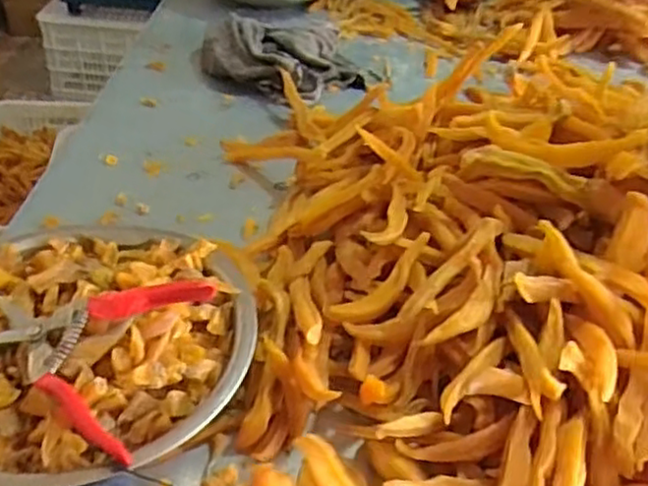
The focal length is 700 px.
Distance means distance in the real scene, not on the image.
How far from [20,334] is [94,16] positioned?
2.163 m

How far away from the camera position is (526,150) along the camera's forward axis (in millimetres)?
641

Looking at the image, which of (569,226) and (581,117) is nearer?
(569,226)

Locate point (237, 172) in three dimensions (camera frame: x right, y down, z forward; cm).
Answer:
(-10.0, -8.1, 80.4)

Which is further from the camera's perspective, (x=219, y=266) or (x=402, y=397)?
(x=219, y=266)

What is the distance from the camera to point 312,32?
3.318 ft

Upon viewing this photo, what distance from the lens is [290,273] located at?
2.083 feet

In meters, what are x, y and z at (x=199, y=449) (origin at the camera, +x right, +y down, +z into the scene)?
(-0.095, 0.157, 0.527)

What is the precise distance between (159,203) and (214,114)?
0.192 meters

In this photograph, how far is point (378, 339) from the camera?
54.9 centimetres

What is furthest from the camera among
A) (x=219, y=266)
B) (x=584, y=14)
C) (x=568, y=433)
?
(x=584, y=14)

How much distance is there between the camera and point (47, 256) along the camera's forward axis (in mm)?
583

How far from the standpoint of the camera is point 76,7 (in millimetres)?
2338

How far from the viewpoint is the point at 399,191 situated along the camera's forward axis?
66.7cm

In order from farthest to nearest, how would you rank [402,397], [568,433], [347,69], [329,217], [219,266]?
[347,69], [329,217], [219,266], [402,397], [568,433]

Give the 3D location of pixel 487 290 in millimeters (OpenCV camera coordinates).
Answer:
(126, 37, 543)

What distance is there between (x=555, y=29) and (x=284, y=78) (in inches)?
17.80

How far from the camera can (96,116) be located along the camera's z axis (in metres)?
0.858

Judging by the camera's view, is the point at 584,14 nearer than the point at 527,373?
No

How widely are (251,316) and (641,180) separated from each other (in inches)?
13.41

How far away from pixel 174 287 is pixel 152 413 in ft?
0.289

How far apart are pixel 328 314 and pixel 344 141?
258mm

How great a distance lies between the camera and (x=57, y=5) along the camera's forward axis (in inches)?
90.77
